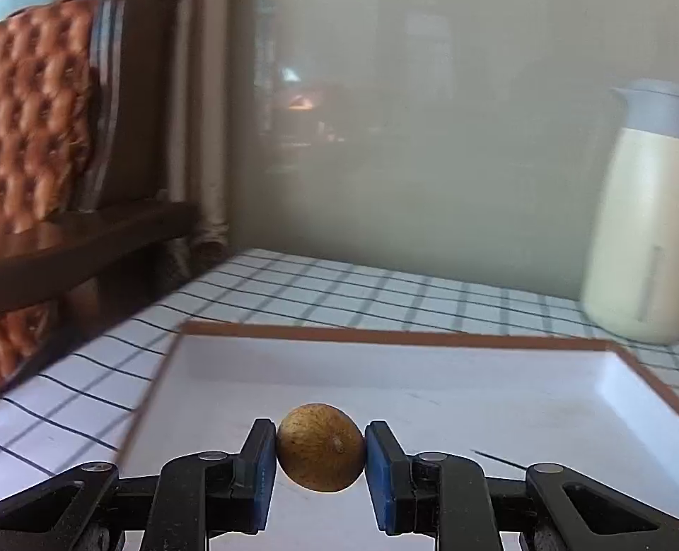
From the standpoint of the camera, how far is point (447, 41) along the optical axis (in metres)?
0.617

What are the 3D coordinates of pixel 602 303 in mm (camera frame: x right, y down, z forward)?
(283, 27, 523)

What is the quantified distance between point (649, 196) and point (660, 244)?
0.163ft

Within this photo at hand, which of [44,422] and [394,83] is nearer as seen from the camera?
[44,422]

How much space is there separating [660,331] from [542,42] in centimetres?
37.1

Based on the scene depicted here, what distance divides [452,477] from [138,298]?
1.973 feet

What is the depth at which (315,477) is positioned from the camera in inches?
5.06

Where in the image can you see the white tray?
[463, 383]

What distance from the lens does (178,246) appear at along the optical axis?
0.725 meters

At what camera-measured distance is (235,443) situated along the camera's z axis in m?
0.307

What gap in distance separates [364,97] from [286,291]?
0.281 meters

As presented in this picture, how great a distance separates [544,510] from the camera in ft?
0.262

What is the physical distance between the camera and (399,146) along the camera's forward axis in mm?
673

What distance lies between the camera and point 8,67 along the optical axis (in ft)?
1.926

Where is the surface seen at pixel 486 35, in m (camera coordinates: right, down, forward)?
(0.186, -0.303, 0.602)

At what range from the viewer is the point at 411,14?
2.036ft

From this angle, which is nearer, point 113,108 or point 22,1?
point 113,108

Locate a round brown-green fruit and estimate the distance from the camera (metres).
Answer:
(320,448), 0.129 metres

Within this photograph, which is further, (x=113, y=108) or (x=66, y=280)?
(x=113, y=108)
